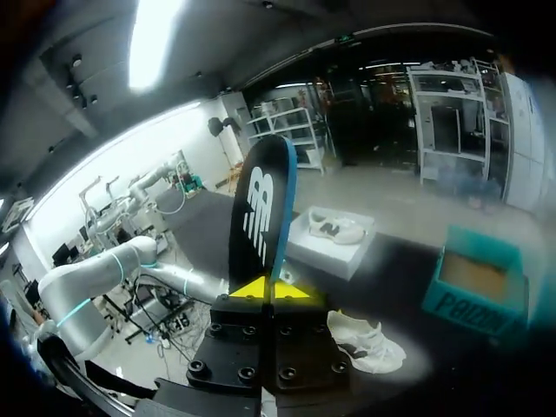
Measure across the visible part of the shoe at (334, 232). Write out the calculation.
True span ≈ 10.9 cm
Edge pixels: (333, 241), (338, 218)
Span in pixels = √((338 − 333)² + (241 − 218)²) = 24 px
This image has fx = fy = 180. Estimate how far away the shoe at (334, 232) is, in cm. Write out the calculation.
Distance = focal length × true span ÷ span in pixels = 180 × 10.9 ÷ 24 = 81.8 cm
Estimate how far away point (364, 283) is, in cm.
57.3
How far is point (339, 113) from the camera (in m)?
3.586
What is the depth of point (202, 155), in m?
4.277
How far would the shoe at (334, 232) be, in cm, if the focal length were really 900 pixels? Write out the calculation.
Distance = focal length × true span ÷ span in pixels = 900 × 10.9 ÷ 24 = 408.8 cm
